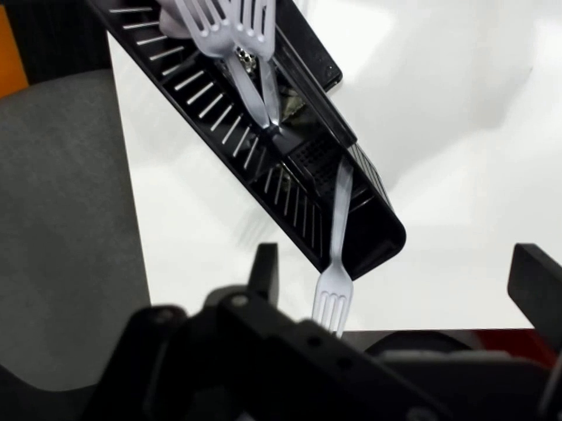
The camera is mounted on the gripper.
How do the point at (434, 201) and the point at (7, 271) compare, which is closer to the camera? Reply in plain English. Of the point at (434, 201) and the point at (7, 271), the camera is closer to the point at (434, 201).
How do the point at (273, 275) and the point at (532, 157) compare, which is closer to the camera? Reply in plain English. Of the point at (273, 275) and the point at (532, 157), the camera is closer to the point at (273, 275).
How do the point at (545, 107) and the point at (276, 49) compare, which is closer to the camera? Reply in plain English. Of the point at (545, 107) and the point at (276, 49), the camera is closer to the point at (276, 49).
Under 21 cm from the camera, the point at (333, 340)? Yep
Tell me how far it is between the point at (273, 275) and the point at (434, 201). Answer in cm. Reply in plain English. The real-world distance between the point at (273, 275) and the point at (434, 201) is approximately 28.1 cm.
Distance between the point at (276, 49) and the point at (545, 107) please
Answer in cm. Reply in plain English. A straight line from the point at (276, 49) to the point at (545, 107) would be 24.1 cm long.
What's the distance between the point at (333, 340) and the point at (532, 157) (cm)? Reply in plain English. Taking depth into account, the point at (333, 340) and the point at (532, 157) are 34.2 cm apart.
